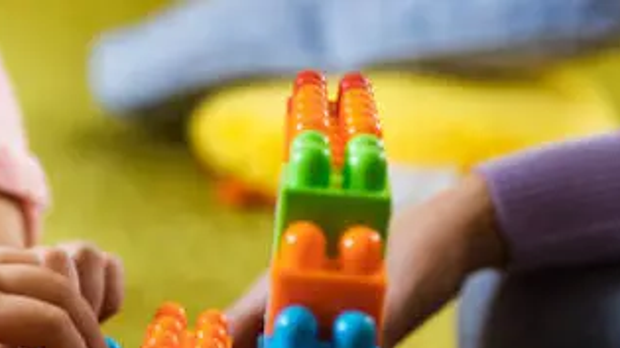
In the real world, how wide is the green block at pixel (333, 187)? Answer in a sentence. The green block at pixel (333, 187) is approximately 0.054 meters in width.
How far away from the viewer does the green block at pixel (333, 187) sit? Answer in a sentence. The distance from the camera to the green block at pixel (333, 187) is 0.945 meters.
